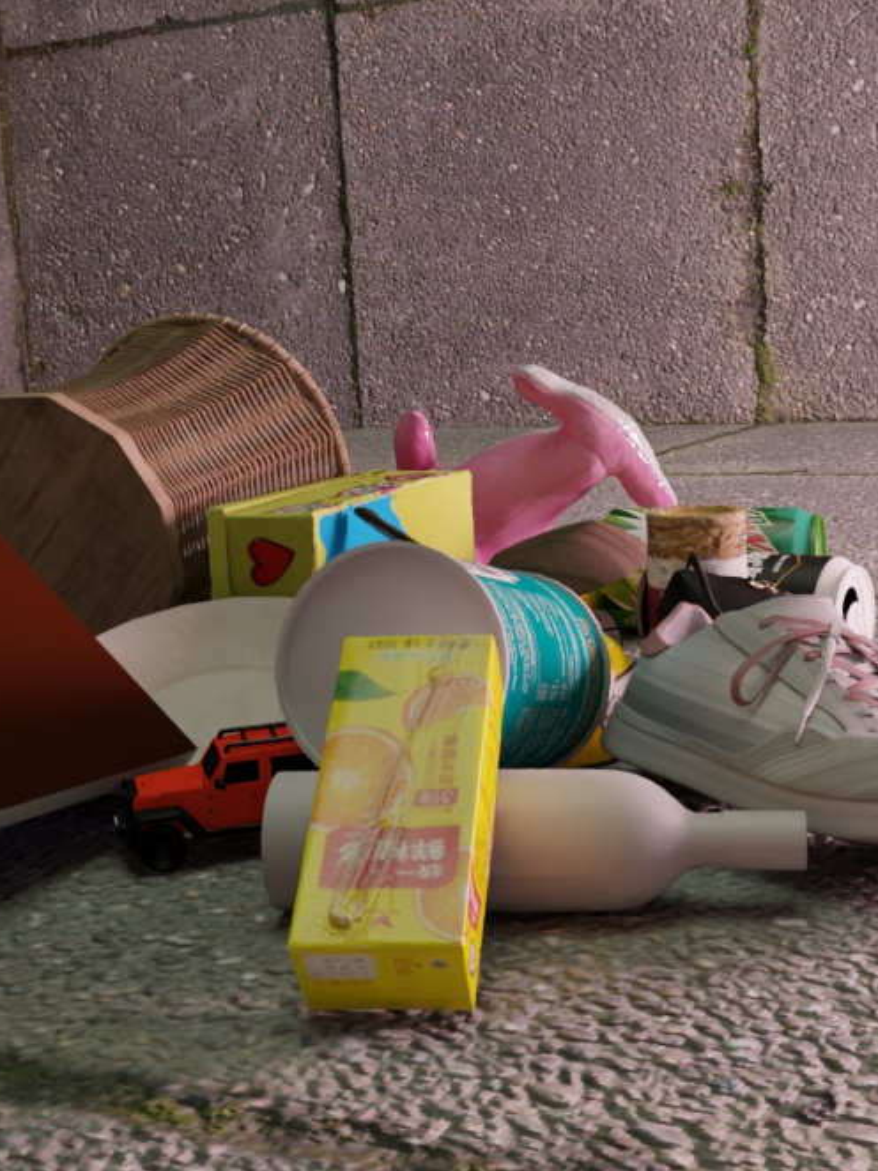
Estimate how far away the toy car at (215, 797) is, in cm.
68.8
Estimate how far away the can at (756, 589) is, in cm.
96.2
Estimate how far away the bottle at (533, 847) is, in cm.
59.9
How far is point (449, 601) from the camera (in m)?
0.65
